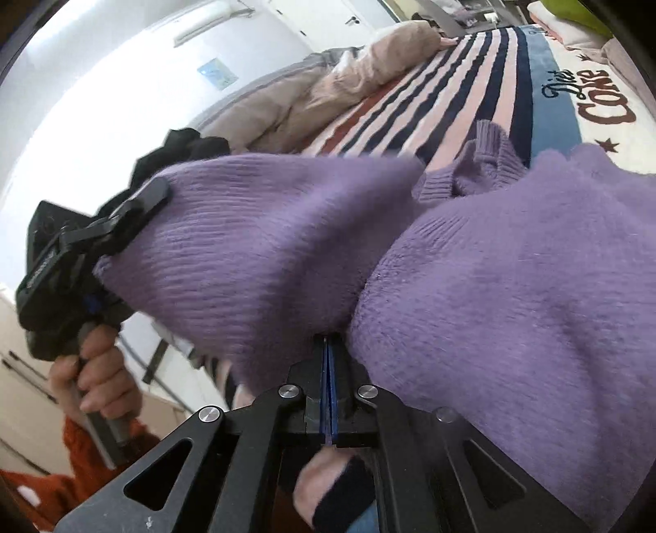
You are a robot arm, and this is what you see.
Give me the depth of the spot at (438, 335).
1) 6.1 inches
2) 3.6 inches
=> 2)
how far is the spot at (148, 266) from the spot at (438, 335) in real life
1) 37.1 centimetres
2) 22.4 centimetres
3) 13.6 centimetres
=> 3)
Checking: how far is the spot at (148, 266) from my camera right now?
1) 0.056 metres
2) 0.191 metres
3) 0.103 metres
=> 3)
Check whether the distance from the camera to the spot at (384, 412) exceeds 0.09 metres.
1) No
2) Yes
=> 1)
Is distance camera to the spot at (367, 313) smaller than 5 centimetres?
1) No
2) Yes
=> 1)
